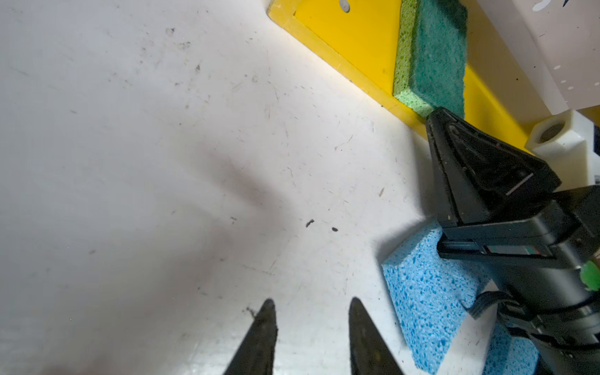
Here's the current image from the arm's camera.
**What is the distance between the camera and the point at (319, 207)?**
0.151 metres

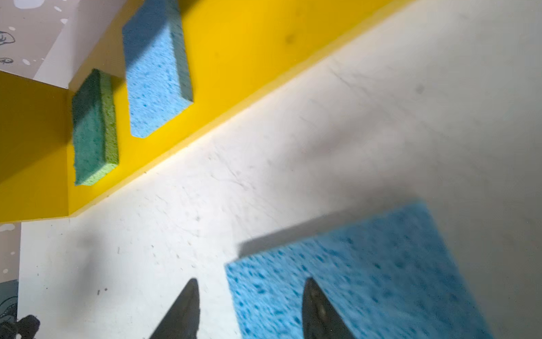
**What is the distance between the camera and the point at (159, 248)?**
0.216 metres

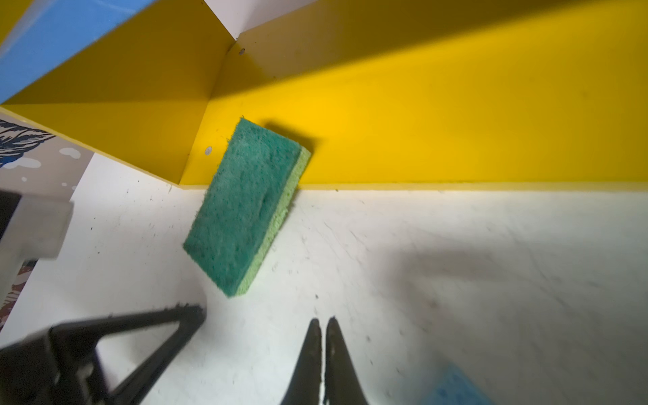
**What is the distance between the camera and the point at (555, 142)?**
0.114 metres

